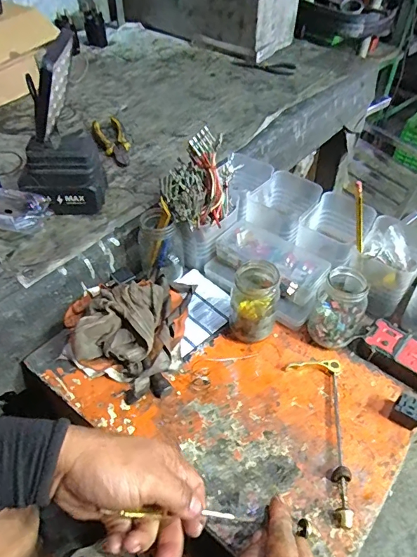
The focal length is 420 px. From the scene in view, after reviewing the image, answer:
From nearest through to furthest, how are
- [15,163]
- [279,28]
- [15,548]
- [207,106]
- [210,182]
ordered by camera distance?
[15,548], [210,182], [15,163], [207,106], [279,28]

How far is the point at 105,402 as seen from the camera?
50.6 cm

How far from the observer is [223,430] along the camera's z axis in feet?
1.580

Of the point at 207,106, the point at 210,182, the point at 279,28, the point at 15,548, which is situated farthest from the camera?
the point at 279,28

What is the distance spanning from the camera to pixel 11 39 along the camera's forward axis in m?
0.773

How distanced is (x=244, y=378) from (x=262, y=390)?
0.028 meters

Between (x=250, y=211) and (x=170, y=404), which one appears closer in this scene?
(x=170, y=404)

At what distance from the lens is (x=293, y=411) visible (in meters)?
0.497

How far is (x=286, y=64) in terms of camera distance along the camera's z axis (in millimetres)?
1057

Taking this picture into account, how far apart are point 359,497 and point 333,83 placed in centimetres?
86.7

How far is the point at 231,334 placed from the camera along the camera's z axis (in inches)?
22.83

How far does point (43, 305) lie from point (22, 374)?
0.101 meters

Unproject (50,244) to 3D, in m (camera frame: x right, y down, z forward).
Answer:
(-0.220, -0.047, 0.591)

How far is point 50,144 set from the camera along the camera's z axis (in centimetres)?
58.2

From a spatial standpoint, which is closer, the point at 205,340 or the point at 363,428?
the point at 363,428

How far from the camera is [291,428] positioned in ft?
1.583

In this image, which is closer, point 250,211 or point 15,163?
point 250,211

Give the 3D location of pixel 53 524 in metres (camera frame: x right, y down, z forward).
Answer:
(-0.306, 0.487, 0.818)

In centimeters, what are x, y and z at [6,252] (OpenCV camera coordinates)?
(-27.9, -3.5, 59.0)

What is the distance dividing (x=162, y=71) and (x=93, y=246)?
0.607m

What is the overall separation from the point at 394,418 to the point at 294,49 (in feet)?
3.290

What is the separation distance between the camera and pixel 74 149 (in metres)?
0.591

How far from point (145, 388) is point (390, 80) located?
164.7cm
